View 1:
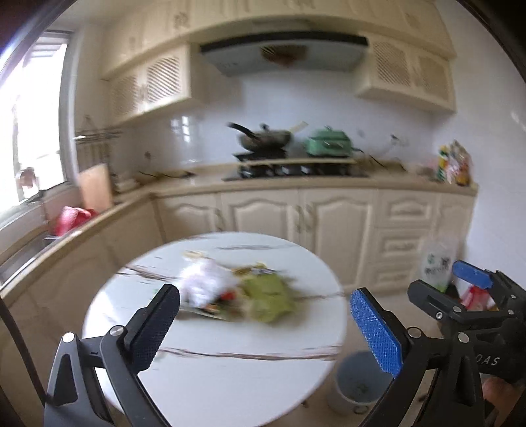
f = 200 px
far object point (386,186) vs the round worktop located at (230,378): point (386,186)
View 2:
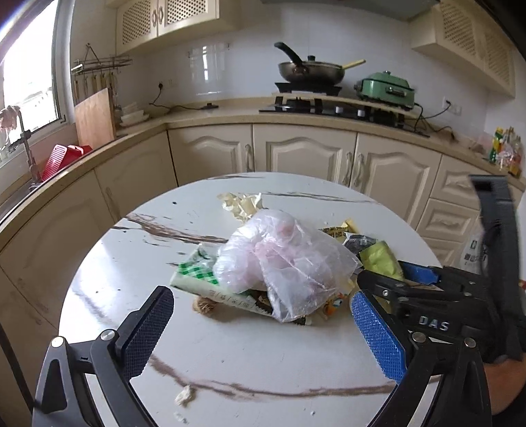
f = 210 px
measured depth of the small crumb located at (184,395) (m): 0.12
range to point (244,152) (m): 0.97
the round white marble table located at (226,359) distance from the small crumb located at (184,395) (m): 0.05
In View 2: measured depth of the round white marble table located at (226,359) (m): 0.15
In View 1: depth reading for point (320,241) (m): 1.20
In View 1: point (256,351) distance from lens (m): 0.26
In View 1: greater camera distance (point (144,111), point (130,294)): point (144,111)
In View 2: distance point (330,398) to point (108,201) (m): 0.86
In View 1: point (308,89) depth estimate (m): 1.31
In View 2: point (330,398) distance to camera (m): 0.12
